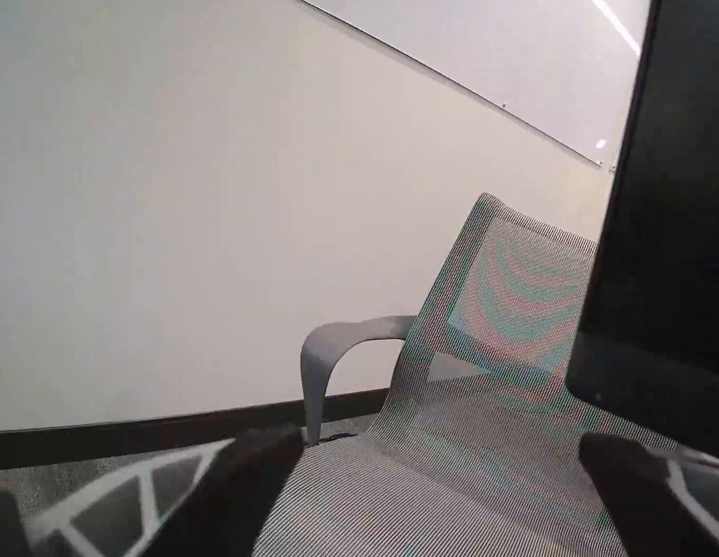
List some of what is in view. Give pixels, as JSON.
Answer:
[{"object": "grey mesh chair", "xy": [437, 506]}]

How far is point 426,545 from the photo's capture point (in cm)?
63.9

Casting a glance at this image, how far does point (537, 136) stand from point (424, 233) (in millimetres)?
640

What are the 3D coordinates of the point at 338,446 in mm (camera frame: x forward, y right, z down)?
(810, -39, 269)

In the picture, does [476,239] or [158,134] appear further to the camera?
[158,134]

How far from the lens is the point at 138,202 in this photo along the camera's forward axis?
3.925ft

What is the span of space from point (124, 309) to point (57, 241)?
228mm

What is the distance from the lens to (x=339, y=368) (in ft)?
5.905

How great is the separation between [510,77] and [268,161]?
92.9 centimetres

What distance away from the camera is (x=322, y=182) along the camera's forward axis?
1.460 m

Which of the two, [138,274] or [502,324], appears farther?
[138,274]

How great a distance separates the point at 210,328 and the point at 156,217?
0.345 m

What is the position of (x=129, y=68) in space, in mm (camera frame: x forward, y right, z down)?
(1080, -489, -440)

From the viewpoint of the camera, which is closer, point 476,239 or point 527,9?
point 476,239

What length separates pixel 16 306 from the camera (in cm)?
111.6

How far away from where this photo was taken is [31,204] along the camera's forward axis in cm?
106.6

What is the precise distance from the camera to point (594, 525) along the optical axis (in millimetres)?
739

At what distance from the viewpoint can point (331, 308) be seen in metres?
1.656
